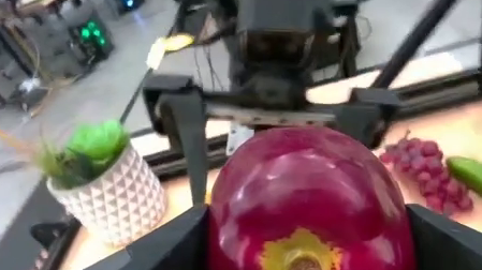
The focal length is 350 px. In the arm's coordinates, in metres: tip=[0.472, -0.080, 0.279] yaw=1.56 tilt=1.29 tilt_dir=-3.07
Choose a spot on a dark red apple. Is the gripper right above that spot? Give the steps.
Dark red apple: at (310, 261)
Spot straight below the gripper: (306, 223)
Error right in the image ≈ 0.003 m
Error up in the image ≈ -0.026 m
Image right, in the arm's axes = (cos(yaw), sin(yaw)) = (cos(1.56), sin(1.56)) = (0.011, 1.000)
Image up, in the arm's axes = (-sin(yaw), cos(yaw)) = (-1.000, 0.011)
Move = error right × image right + error up × image up = 0.003 × (0.011, 1.000) + (-0.026) × (-1.000, 0.011) = (0.026, 0.003) m
Goal = tip + move = (0.472, -0.080) + (0.026, 0.003) = (0.498, -0.077) m
Distance to move = √(0.026² + 0.003²) = 0.026 m
Lined up (within 0.02 m)? 0.026 ≥ 0.02, so no
